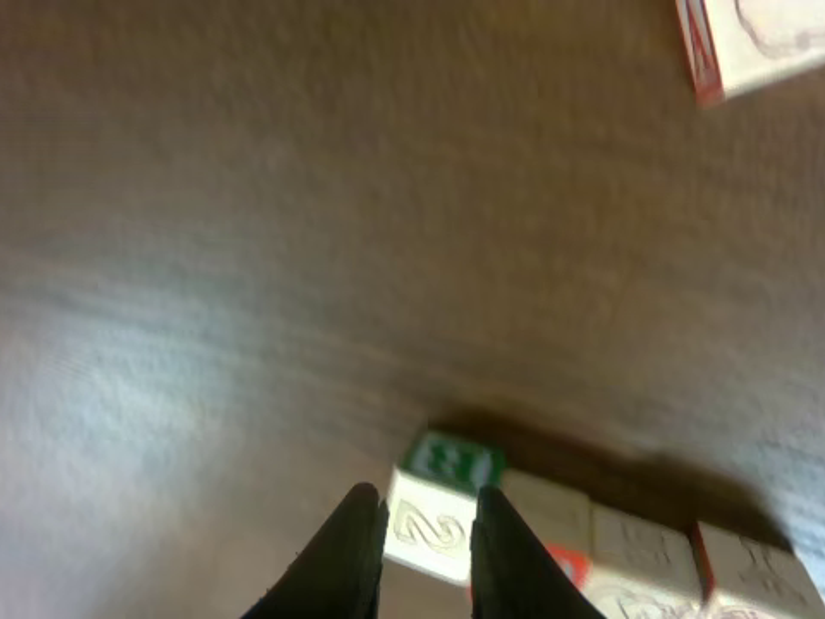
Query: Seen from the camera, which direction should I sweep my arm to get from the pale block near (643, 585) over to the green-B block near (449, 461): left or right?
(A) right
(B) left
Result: (B) left
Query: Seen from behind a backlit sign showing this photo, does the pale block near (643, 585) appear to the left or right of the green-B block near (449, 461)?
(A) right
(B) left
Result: (B) left
